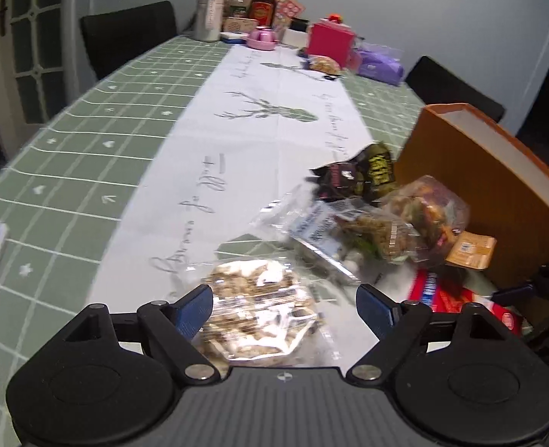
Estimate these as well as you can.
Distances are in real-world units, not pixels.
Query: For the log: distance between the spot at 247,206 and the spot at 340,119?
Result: Approx. 281 millimeters
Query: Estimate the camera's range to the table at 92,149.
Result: Approx. 288 millimeters
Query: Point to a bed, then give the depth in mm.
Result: I'd need a view that shows the bed, and this one doesn't.
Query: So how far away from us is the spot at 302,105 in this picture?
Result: Approx. 465 millimeters
